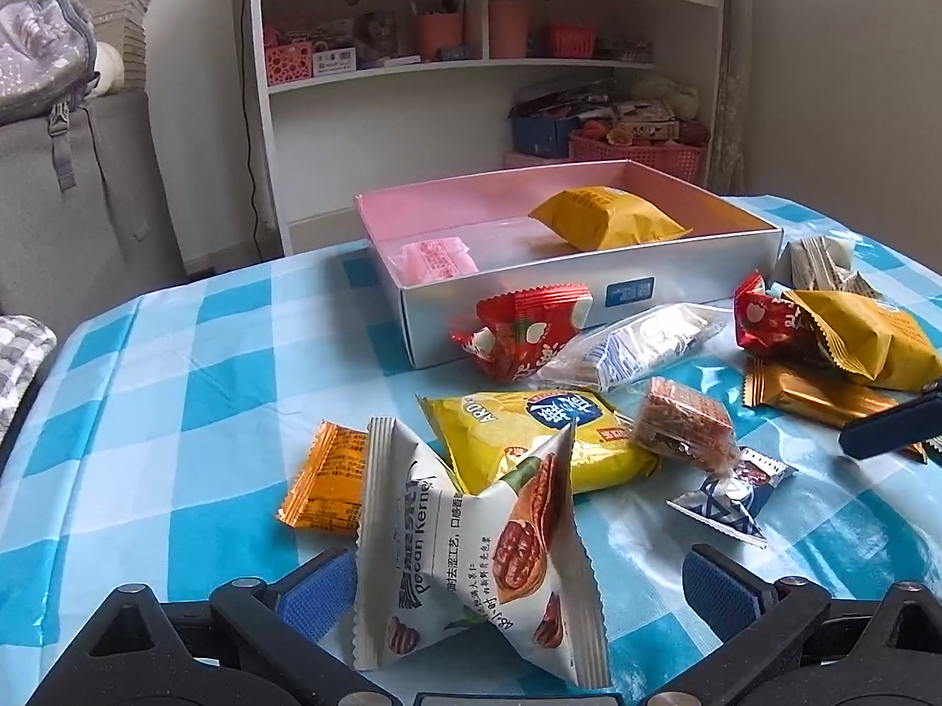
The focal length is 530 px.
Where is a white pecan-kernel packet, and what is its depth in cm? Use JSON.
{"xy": [479, 565], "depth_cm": 12.6}
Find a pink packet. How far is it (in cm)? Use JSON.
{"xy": [436, 258], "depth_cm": 30.5}
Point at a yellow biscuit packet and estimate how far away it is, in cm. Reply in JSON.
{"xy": [489, 440], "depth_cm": 18.4}
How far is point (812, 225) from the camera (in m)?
0.463
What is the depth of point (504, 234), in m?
0.398
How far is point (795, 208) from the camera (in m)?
0.512
